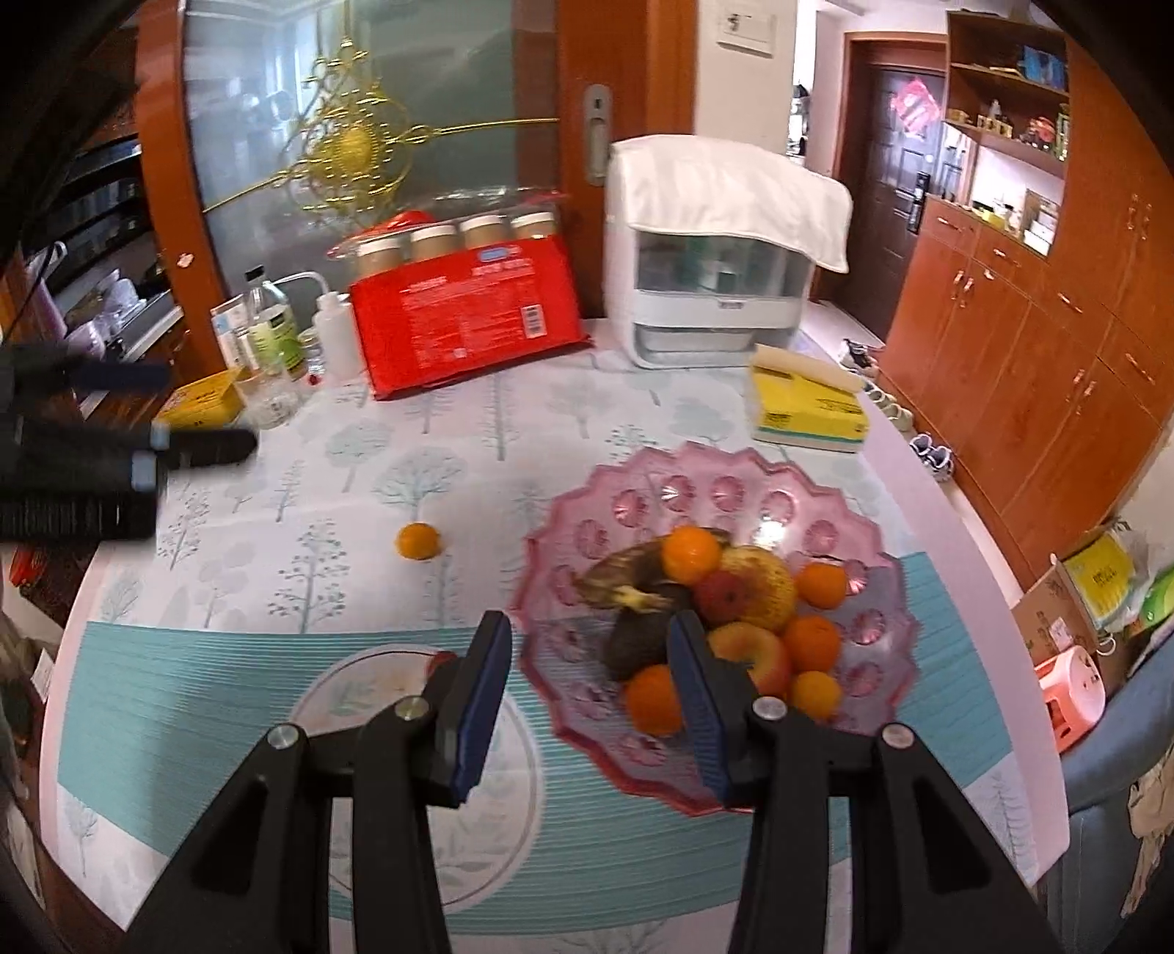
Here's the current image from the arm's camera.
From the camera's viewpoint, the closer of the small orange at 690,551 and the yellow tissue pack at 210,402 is the small orange.
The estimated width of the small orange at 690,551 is 4 cm.
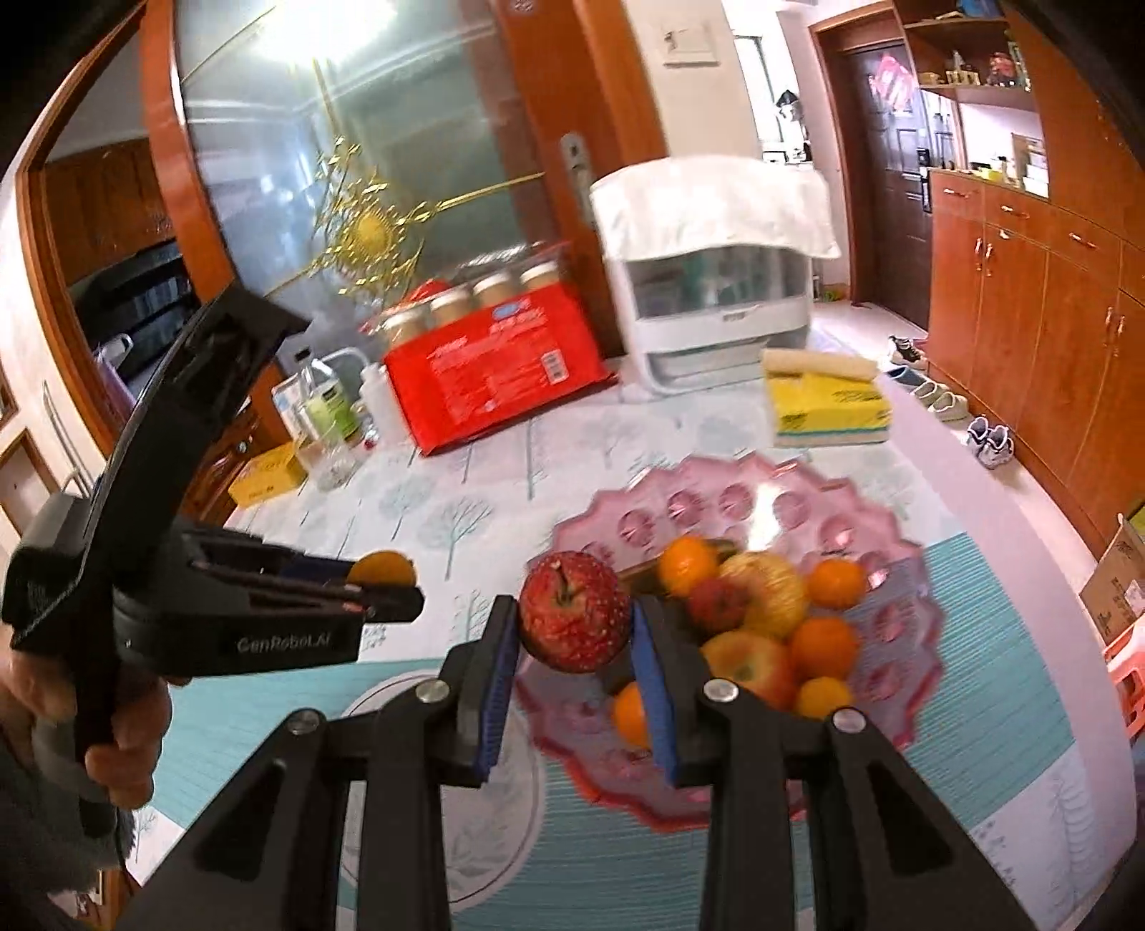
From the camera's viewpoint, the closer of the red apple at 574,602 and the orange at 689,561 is the red apple.
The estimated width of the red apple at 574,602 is 3 cm.
